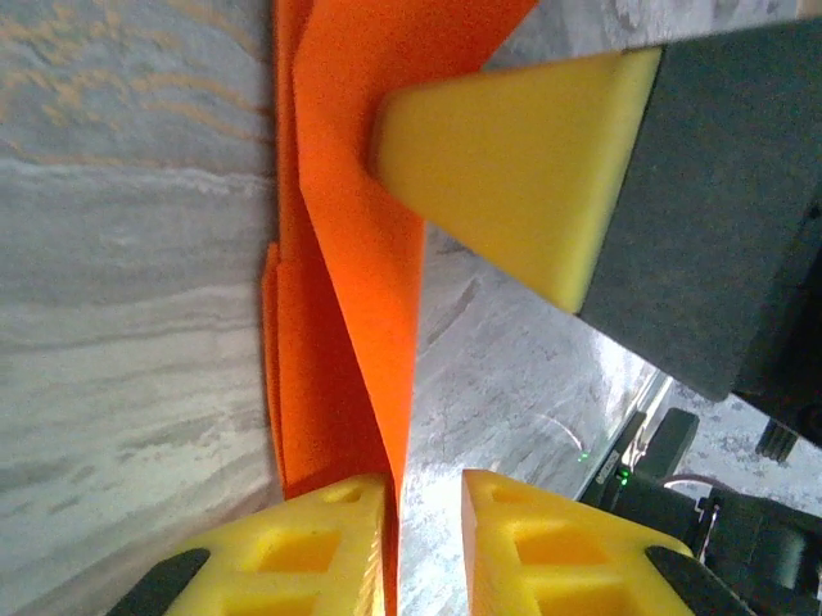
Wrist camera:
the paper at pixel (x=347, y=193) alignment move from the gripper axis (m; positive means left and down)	0.01, -0.05
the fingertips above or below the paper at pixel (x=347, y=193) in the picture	below
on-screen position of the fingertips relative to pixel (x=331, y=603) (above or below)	above
